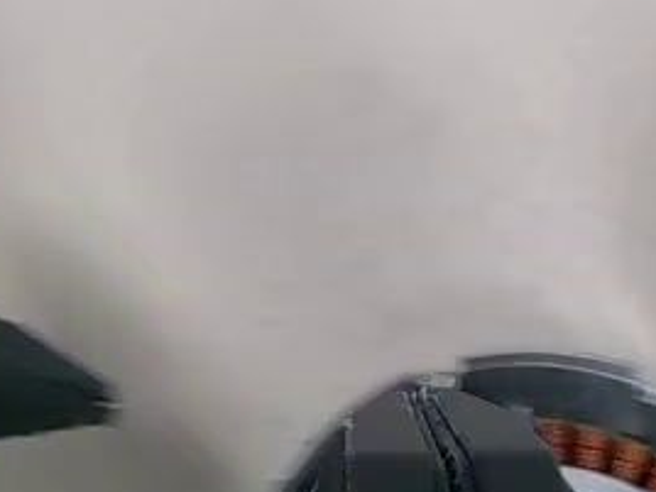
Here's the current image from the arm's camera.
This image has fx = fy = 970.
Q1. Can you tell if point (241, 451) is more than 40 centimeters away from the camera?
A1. No

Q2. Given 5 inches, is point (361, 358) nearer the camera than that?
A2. No

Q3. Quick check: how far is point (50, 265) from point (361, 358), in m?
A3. Approximately 0.062 meters

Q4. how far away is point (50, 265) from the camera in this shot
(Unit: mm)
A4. Approximately 184 millimeters

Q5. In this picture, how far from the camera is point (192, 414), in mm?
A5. Approximately 167 millimeters

